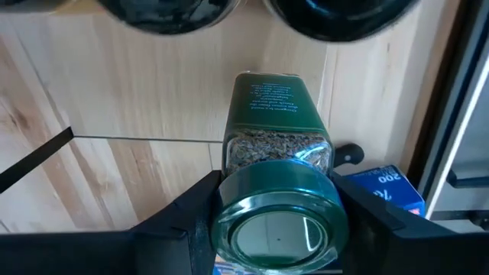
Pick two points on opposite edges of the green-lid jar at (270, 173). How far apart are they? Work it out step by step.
True span ≈ 3.8 cm
Edges: (222, 167), (332, 182)
Span in the image = √((332 - 222)² + (182 - 167)²) = 111 px
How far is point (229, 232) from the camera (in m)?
0.07
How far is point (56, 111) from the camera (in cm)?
24.3
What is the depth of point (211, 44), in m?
0.21
